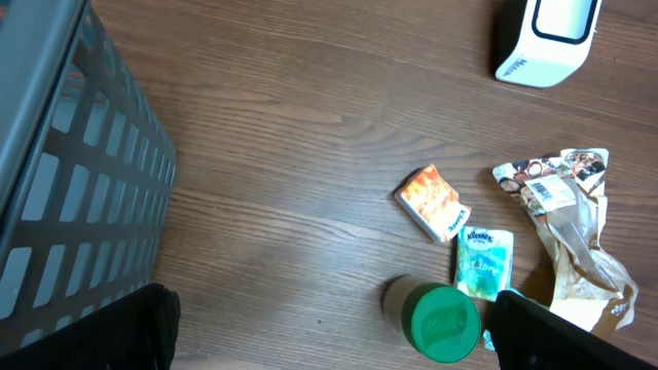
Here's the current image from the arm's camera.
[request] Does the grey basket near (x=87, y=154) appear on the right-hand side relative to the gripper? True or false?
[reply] false
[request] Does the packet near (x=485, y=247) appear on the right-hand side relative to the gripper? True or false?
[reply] true
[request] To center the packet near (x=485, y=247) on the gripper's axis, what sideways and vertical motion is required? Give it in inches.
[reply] Shift 6.6 inches right and 5.7 inches down.
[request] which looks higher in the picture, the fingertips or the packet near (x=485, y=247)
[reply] In the picture, the packet near (x=485, y=247) appears higher than the fingertips.
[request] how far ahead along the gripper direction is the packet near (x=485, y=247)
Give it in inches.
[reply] 8.8 inches ahead.
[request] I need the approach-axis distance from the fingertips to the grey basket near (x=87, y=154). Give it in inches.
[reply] 3.0 inches from the fingertips.
